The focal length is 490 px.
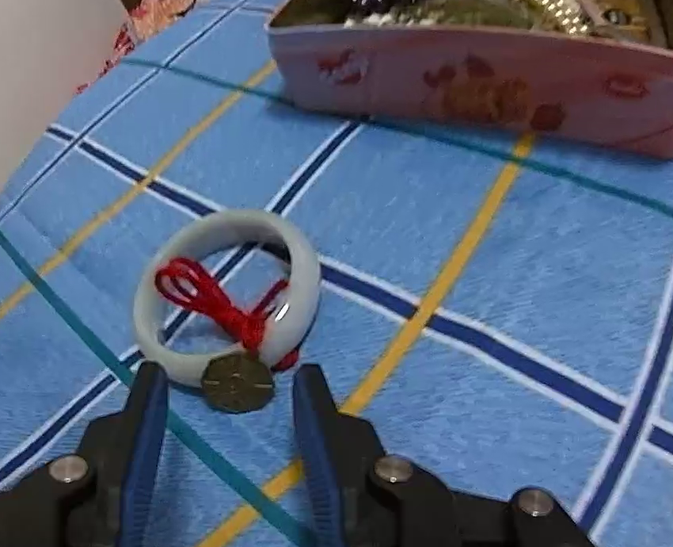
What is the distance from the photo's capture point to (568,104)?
0.172 m

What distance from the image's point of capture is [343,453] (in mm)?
91

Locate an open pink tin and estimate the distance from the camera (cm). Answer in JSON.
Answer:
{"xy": [481, 86], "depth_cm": 18.6}

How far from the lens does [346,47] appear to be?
0.197 m

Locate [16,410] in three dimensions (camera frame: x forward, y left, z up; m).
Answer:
(0.163, 0.128, -0.059)

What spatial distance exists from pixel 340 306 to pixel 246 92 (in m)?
0.155

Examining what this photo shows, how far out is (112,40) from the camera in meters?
1.223

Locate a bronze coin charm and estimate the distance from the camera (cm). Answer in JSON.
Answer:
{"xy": [237, 384], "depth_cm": 14.7}

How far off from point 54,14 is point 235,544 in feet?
4.512

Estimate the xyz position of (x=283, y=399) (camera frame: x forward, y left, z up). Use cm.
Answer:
(15.3, 1.6, -4.0)

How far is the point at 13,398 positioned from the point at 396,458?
16.7 centimetres

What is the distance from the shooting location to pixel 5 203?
25.7 cm

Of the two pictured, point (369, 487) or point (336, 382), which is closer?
point (369, 487)

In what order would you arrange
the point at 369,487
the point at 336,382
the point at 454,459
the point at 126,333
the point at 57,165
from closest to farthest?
1. the point at 369,487
2. the point at 454,459
3. the point at 336,382
4. the point at 126,333
5. the point at 57,165

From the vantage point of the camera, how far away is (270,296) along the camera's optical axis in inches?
6.79

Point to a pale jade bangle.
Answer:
(228, 300)

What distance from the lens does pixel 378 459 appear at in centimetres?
8.7

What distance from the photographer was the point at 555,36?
0.152 m

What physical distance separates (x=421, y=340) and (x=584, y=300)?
0.057 metres

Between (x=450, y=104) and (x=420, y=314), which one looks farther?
(x=450, y=104)
